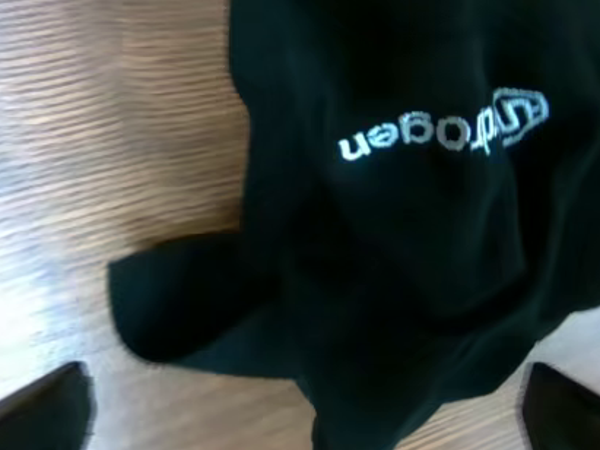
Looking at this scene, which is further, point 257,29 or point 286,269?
point 286,269

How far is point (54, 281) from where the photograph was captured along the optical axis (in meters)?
0.16

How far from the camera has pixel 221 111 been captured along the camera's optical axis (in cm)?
15.1

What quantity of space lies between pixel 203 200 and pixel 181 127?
0.086 feet

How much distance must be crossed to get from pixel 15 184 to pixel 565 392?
148 millimetres

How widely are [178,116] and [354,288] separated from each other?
76 mm

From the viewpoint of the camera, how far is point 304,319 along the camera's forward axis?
0.507ft

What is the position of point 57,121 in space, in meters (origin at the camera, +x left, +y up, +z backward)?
(0.070, 0.030, -0.137)

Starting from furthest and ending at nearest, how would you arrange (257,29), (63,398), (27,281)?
(27,281), (257,29), (63,398)

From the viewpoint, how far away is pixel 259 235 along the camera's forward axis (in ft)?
0.52

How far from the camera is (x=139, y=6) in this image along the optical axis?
13.1cm

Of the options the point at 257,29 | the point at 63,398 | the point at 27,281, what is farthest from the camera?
the point at 27,281

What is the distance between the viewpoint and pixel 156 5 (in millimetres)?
132

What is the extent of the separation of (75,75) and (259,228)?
0.07 meters

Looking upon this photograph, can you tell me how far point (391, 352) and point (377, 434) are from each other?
31 mm

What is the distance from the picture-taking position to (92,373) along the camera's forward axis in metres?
0.18

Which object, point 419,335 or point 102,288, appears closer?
point 419,335

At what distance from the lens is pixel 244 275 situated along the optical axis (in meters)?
0.16

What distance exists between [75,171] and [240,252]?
57 millimetres

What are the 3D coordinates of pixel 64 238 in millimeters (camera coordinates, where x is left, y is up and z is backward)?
(75, -4, -152)

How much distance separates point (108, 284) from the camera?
15.0 cm

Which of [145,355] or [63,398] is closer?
[63,398]

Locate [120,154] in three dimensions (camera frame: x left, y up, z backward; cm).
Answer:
(5.5, 2.2, -14.7)
